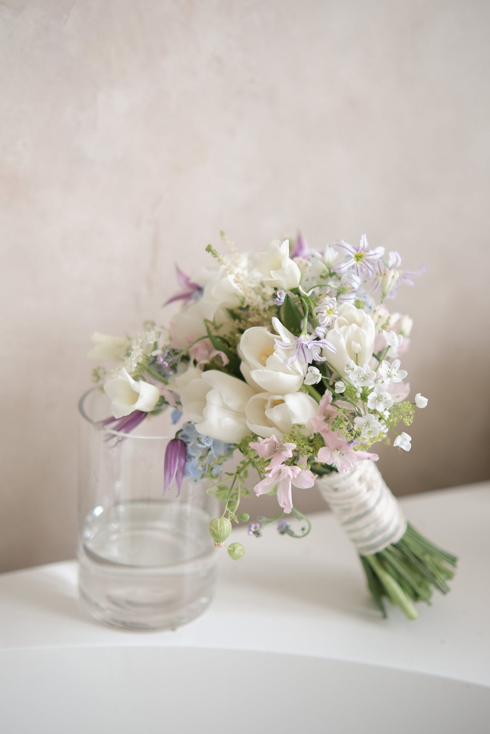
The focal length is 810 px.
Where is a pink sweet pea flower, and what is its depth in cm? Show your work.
Position in the image: (285, 483)
Edge pixels: (255, 492), (314, 475)
Span in the image = sqrt((314 - 255)^2 + (492 - 475)^2) = 61 px
Actual span: about 4.1 cm
Depth = focal length * actual span / span in the image = 810 * 4.1 / 61 = 54.4 cm
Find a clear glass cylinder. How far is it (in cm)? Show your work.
Position in the image: (140, 526)
Edge pixels: (100, 389), (164, 627)
Span in the image = sqrt((164 - 100)^2 + (627 - 389)^2) = 246 px
Actual span: about 20.7 cm
Depth = focal length * actual span / span in the image = 810 * 20.7 / 246 = 68.2 cm
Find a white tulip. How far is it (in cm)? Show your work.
Position in the image: (217, 405)
Edge pixels: (195, 379), (243, 437)
Span in the image = sqrt((243 - 195)^2 + (437 - 379)^2) = 75 px
Actual span: about 5.3 cm
Depth = focal length * actual span / span in the image = 810 * 5.3 / 75 = 57.2 cm
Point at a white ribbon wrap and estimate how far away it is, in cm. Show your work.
Position in the image: (364, 507)
Edge pixels: (336, 472), (390, 543)
Span in the image = sqrt((390 - 336)^2 + (543 - 472)^2) = 89 px
Actual span: about 7.7 cm
Depth = focal length * actual span / span in the image = 810 * 7.7 / 89 = 70.1 cm
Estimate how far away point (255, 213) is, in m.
0.819
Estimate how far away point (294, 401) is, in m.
0.539
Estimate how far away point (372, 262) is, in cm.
58.8
